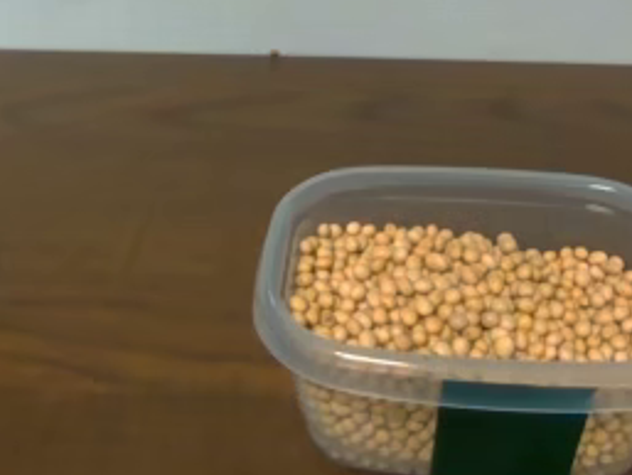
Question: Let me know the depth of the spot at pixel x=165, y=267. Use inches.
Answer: 15.8 inches

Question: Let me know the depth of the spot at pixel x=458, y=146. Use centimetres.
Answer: 49.6 centimetres

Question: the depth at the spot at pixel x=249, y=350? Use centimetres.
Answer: 35.3 centimetres

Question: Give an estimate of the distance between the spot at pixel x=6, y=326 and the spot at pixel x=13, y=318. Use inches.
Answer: 0.2 inches

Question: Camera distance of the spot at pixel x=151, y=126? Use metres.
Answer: 0.522 metres

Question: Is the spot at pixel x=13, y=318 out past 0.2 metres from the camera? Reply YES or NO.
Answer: YES

